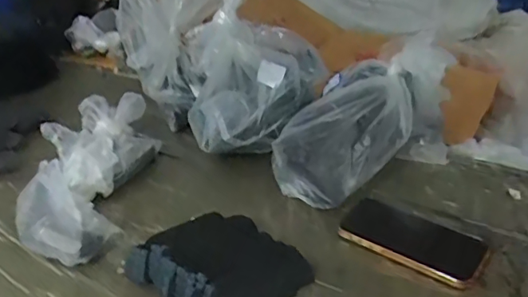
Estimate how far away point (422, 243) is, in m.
0.550
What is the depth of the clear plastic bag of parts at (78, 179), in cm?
67.6
